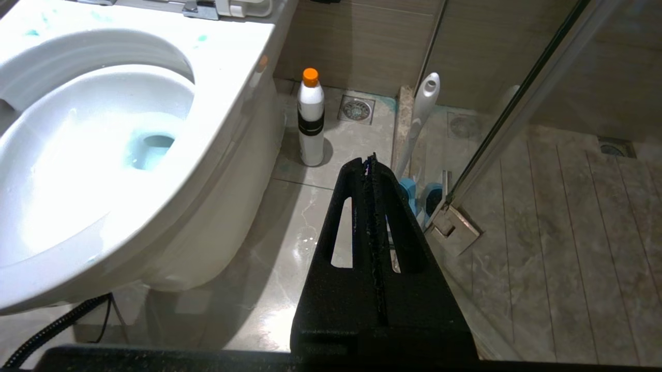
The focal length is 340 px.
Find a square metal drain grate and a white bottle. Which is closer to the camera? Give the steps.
Square metal drain grate: pixel (357, 107), depth ≈ 100.0 cm
White bottle: pixel (311, 93), depth ≈ 69.3 cm
Depths: 69.3 < 100.0
Closer: white bottle
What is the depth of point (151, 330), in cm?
66.8
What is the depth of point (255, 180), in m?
0.75
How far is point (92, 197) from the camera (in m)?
0.53
